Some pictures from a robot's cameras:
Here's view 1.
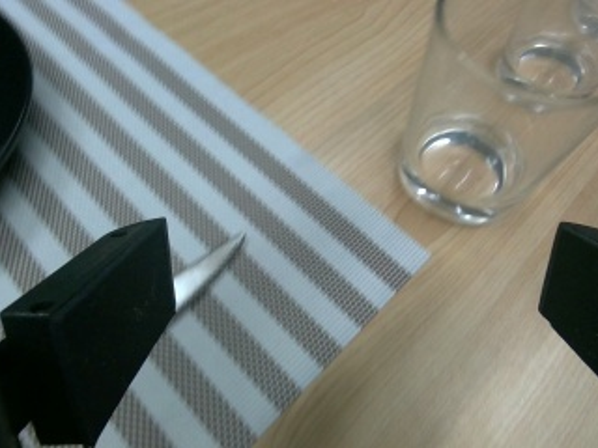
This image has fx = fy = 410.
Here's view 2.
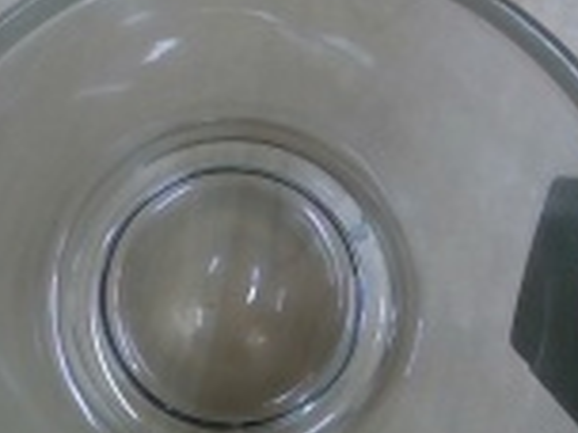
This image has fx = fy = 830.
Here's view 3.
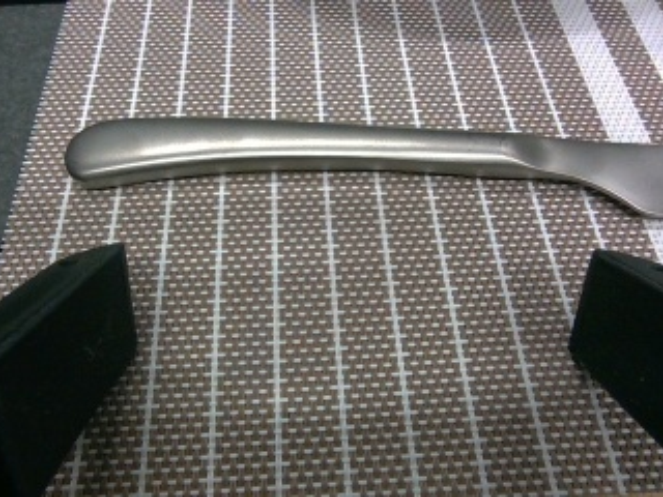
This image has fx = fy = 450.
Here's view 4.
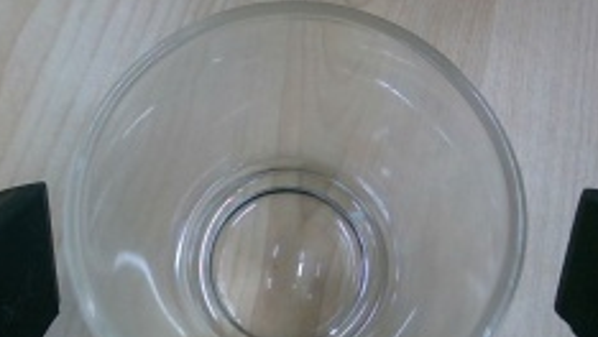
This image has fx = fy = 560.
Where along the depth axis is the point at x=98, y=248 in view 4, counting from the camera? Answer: I'd say 6.5 in.
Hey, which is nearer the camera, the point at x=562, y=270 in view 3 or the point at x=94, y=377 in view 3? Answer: That would be the point at x=94, y=377 in view 3.
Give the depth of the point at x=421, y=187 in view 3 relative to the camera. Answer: The camera is 4.4 in from the point at x=421, y=187 in view 3.
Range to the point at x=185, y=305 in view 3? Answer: 3.8 in from the camera.
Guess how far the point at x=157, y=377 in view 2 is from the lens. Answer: 5.3 in or so.
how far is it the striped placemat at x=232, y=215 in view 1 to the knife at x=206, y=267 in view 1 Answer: approx 1.2 in
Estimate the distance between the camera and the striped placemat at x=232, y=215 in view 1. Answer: The striped placemat at x=232, y=215 in view 1 sits about 7.6 in away.
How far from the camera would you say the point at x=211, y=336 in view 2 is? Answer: I'd estimate 5.4 in.
